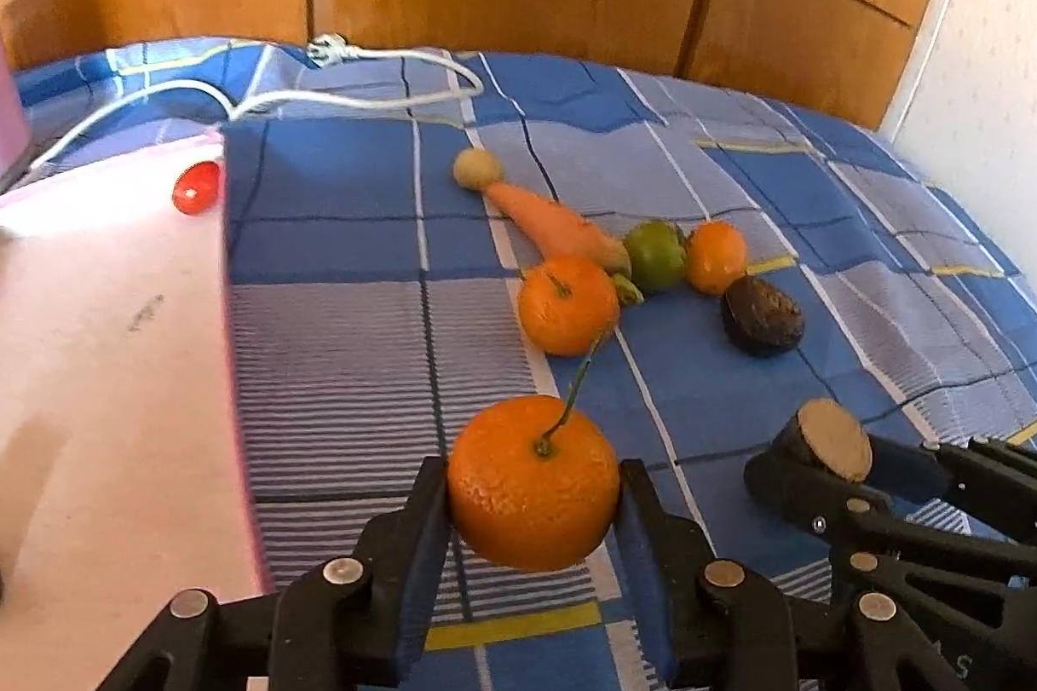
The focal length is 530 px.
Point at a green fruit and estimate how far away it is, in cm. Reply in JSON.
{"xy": [657, 253], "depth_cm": 22.9}
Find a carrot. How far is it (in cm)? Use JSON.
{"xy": [553, 223], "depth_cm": 23.8}
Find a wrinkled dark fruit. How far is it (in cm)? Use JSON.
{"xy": [761, 315], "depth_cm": 21.4}
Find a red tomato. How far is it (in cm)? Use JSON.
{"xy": [196, 187], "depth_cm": 21.7}
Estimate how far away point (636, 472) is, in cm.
10.9
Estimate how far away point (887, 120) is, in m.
0.611
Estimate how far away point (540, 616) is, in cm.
13.2
